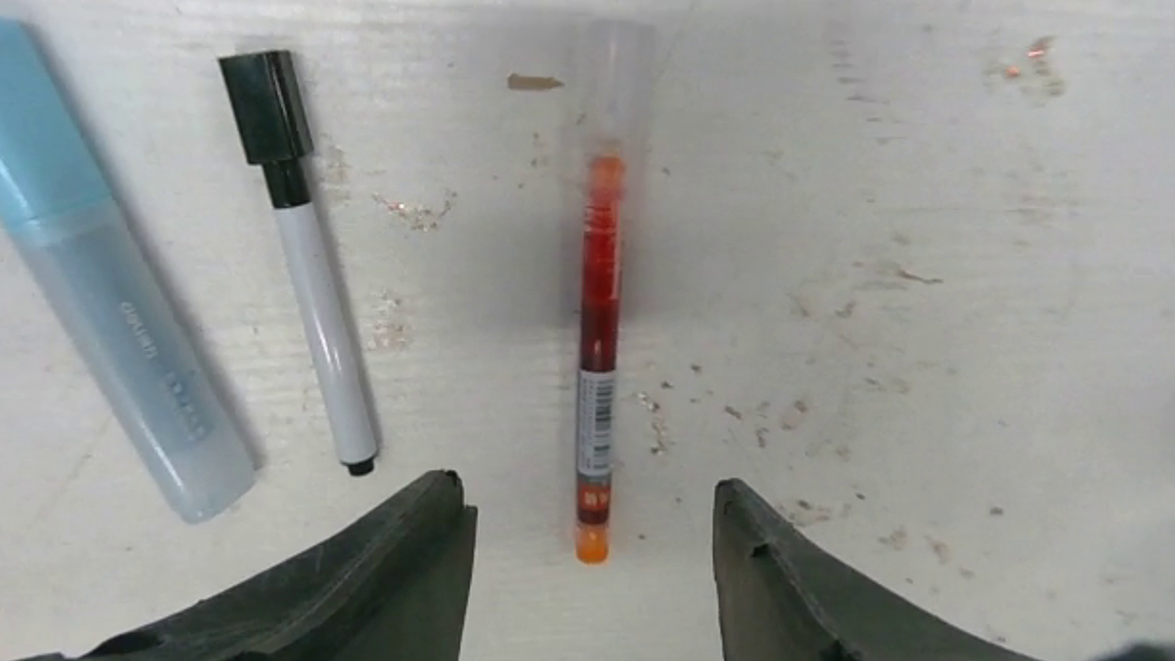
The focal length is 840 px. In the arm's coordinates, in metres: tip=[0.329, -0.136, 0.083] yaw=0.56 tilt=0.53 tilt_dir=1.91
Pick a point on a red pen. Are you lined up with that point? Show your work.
Red pen: pixel (617, 56)
Spot straight below the gripper: (562, 355)
Offset right in the image ≈ 0.014 m
Offset up in the image ≈ 0.074 m
Image right, in the arm's axes = (cos(yaw), sin(yaw)) = (cos(0.56), sin(0.56)) = (0.847, 0.531)
Image up, in the arm's axes = (-sin(yaw), cos(yaw)) = (-0.531, 0.847)
Move = offset right * image right + offset up * image up = 0.014 * (0.847, 0.531) + 0.074 * (-0.531, 0.847) = (-0.027, 0.070) m
New position = tip + move = (0.329, -0.136) + (-0.027, 0.070) = (0.302, -0.066) m
Distance to move = sqrt((-0.027)^2 + 0.070^2) = 0.075 m
Lined up (within 0.02 m)? 0.075 >= 0.02, so no
